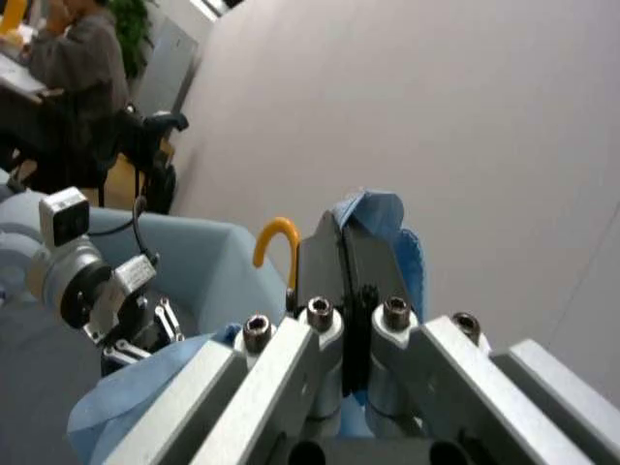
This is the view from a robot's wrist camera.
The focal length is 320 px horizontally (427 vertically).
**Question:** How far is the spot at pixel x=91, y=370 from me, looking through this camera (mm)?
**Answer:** Maybe 796mm.

